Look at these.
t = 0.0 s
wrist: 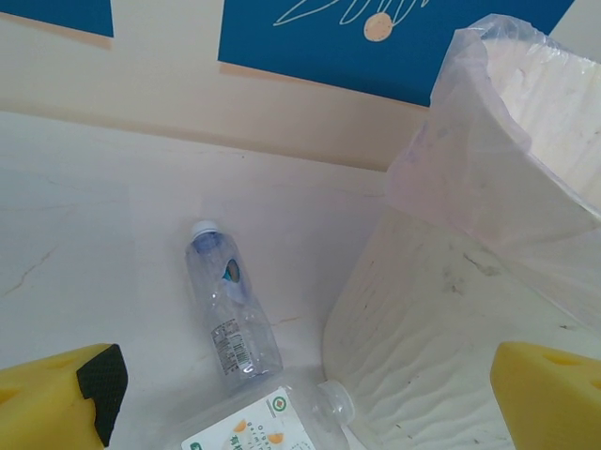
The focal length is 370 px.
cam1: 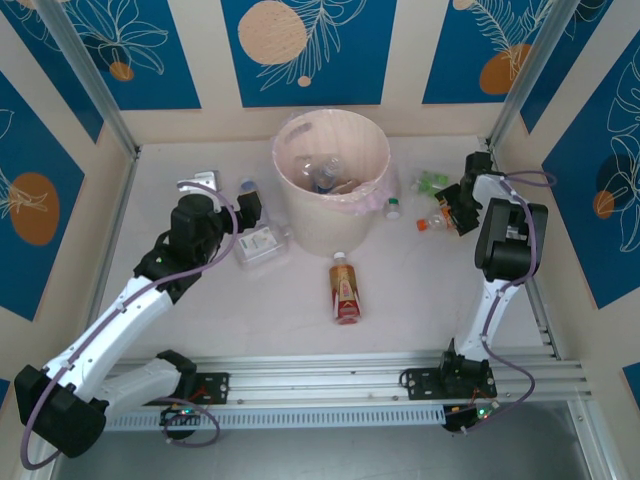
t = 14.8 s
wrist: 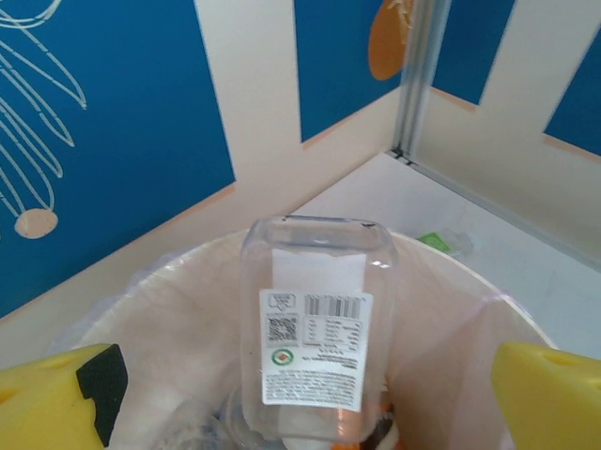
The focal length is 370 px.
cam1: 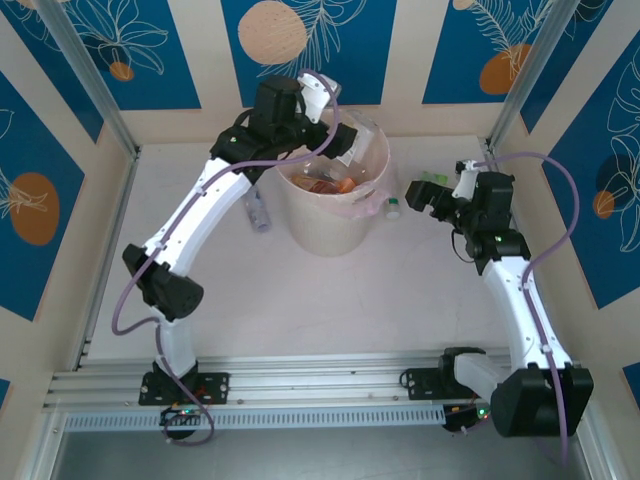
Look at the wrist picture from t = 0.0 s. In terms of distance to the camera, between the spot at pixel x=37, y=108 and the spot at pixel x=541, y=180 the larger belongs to the spot at pixel x=37, y=108.
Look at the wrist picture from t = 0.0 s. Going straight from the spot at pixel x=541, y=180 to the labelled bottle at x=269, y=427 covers 0.250 meters.
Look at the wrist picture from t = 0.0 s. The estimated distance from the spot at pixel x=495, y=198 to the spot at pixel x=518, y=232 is 0.017 meters.
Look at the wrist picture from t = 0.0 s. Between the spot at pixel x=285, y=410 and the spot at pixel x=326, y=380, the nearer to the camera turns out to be the spot at pixel x=285, y=410.
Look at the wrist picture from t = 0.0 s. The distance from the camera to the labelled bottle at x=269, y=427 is 0.280 meters.
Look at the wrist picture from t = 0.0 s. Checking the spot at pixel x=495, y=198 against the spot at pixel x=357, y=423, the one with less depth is the spot at pixel x=495, y=198.
